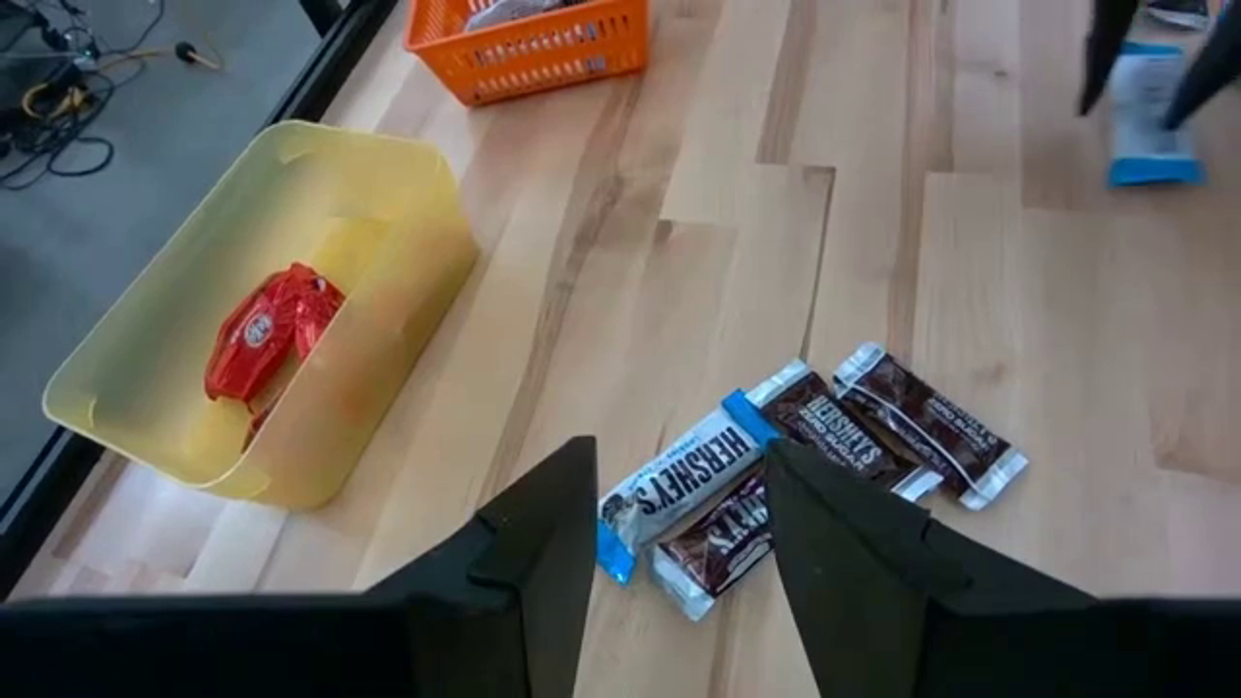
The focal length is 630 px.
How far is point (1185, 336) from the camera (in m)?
0.25
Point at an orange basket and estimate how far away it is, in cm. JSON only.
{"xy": [574, 45], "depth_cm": 37.7}
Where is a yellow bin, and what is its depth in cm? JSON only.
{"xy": [334, 200], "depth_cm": 37.7}
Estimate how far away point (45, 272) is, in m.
1.85
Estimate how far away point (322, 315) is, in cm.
31.8
